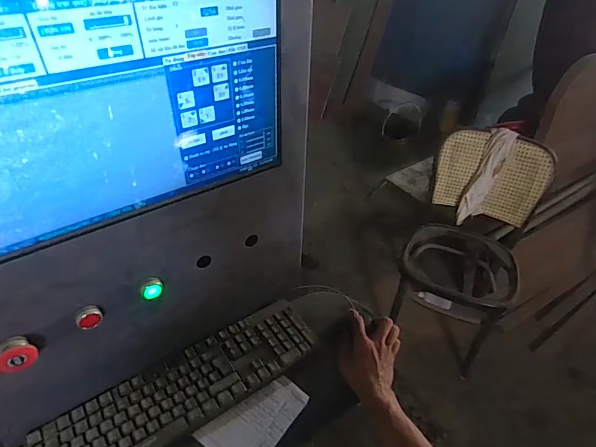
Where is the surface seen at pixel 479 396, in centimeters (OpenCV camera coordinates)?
(73.3, 69.6, 157.5)

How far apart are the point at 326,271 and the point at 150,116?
5.975 feet

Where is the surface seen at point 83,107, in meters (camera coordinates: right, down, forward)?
(-0.204, -0.111, 0.380)

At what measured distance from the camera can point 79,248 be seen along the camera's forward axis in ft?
1.508

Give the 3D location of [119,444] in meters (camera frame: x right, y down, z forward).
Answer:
(-0.244, 0.303, 0.547)

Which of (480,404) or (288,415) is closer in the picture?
(288,415)

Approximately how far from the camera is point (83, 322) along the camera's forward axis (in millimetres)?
499

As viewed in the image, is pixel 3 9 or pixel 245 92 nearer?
pixel 3 9

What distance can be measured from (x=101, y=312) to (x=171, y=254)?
0.111 metres

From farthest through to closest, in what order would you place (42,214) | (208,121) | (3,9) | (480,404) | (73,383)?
(480,404), (73,383), (208,121), (42,214), (3,9)

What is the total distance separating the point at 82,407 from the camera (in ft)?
1.938

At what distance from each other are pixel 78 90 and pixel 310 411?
1.358 meters

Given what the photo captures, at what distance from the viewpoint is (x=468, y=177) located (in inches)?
61.55

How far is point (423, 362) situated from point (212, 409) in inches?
51.58

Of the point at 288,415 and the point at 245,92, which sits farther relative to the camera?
the point at 288,415

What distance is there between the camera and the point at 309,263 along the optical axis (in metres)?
2.047

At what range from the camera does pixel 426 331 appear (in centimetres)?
169.5

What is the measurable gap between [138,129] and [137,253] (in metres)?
0.171

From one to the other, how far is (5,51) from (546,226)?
2.218 metres

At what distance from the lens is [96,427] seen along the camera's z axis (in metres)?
0.567

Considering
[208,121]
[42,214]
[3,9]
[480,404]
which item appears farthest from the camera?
[480,404]

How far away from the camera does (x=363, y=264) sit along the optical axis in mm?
2151

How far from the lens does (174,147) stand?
0.461m
